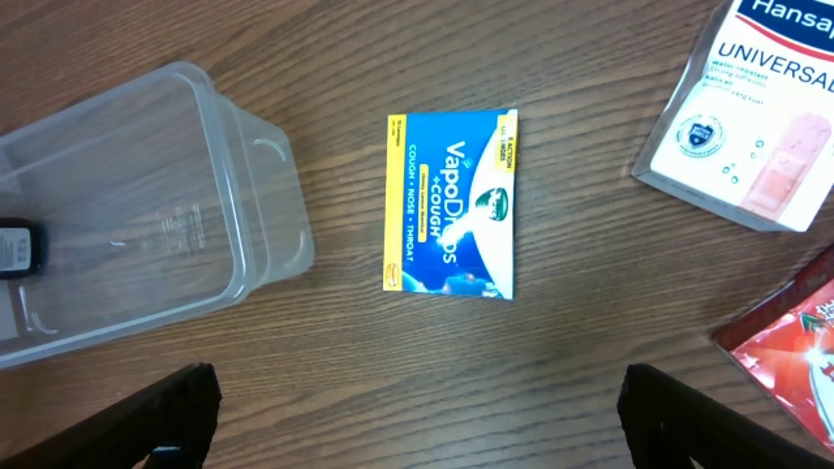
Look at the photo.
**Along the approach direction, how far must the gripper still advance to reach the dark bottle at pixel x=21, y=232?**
253 mm

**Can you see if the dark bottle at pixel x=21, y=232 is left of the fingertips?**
yes

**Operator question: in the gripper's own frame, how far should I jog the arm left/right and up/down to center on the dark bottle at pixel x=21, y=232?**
338 mm left; 78 mm down

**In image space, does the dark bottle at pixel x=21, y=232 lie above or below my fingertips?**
above

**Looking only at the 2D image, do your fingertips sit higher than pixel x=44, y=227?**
no

